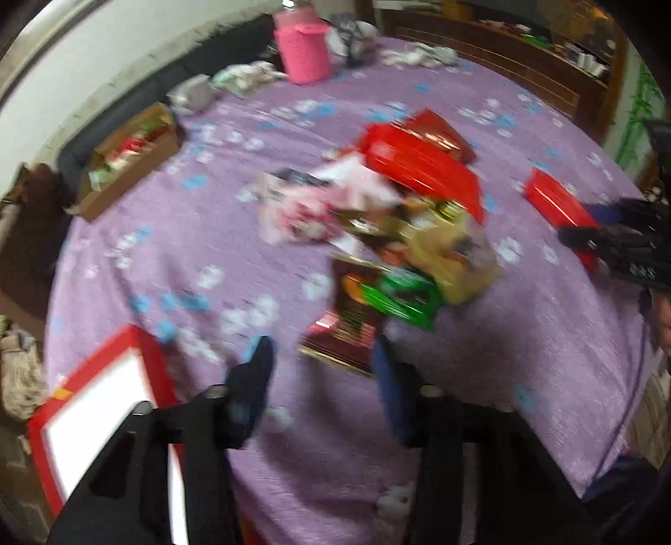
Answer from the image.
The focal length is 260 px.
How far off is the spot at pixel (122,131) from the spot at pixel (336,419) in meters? 0.678 m
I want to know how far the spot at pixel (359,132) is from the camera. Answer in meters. 0.244 m
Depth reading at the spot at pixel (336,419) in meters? 0.125 m
